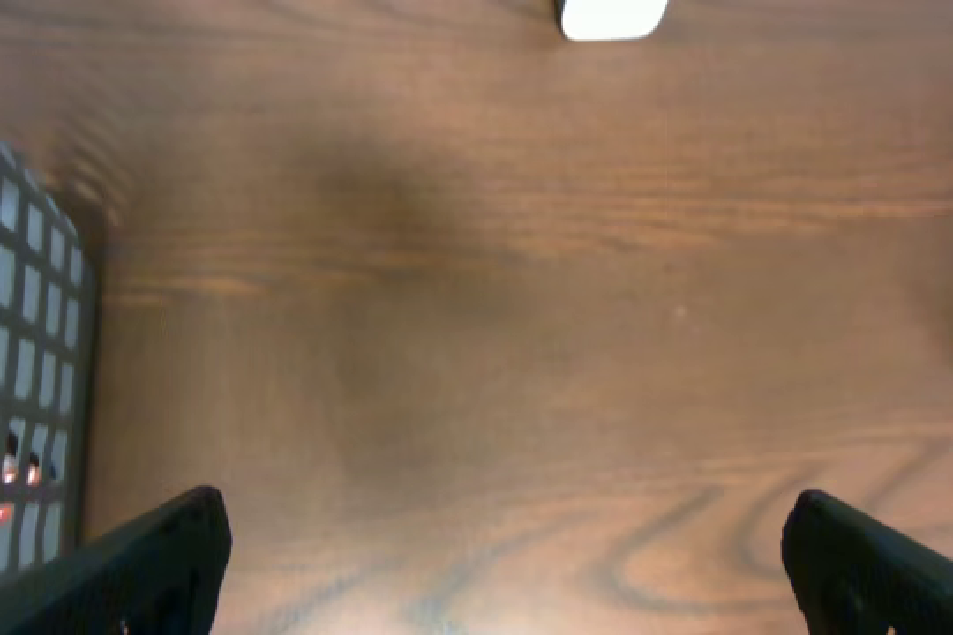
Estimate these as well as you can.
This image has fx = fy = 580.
In this image, the depth of the grey basket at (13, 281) is roughly 253 mm.
The lateral offset of the grey basket from the gripper fingertips is 218 mm left.
